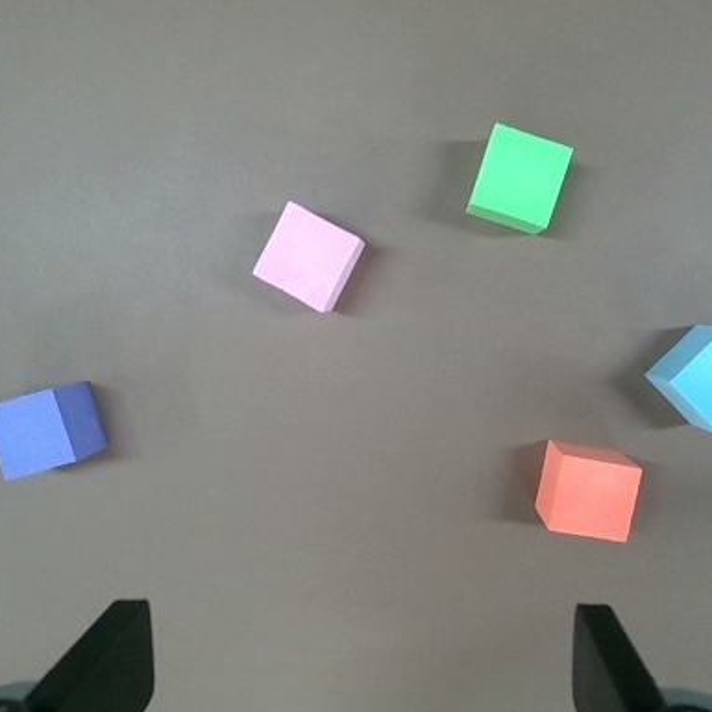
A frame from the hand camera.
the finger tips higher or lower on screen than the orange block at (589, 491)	Lower
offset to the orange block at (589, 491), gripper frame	14.9 centimeters to the right, 6.1 centimeters down, 38.1 centimeters forward
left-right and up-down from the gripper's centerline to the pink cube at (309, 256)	6.3 centimeters to the left, 11.7 centimeters up
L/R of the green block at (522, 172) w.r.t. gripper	Right
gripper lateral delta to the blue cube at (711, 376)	23.8 centimeters to the right
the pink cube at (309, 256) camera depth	53.6 centimeters
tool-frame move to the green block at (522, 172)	9.4 centimeters to the right, 17.7 centimeters up, 37.9 centimeters forward
